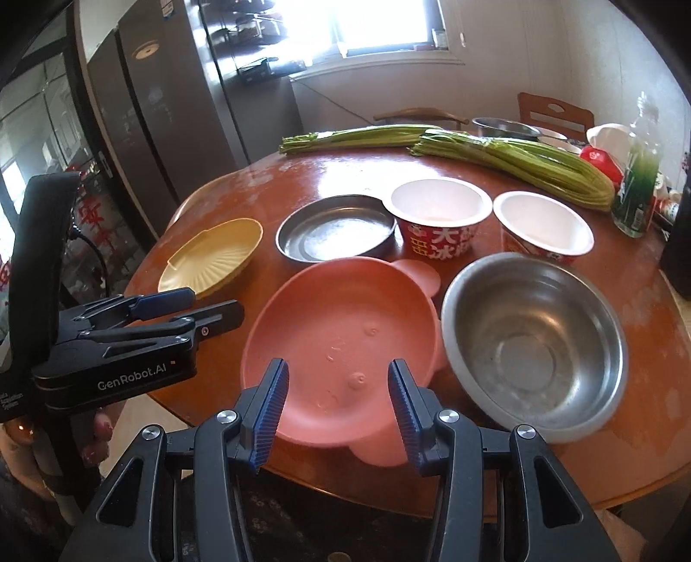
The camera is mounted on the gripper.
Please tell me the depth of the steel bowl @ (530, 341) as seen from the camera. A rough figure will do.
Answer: 17 cm
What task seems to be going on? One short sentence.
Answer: Someone seems to be using hand-held grippers to handle bowls and dishes on a table.
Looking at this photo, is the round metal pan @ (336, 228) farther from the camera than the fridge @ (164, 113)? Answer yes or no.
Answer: no
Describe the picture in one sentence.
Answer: Two black grippers are held near a wooden table with metal, plastic and paper bowls, a yellow dish, long green vegetable stalks and a pump bottle.
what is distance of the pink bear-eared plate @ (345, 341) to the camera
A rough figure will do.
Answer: 20 cm
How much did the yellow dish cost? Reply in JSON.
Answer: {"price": null, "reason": "can't tell from the photo"}
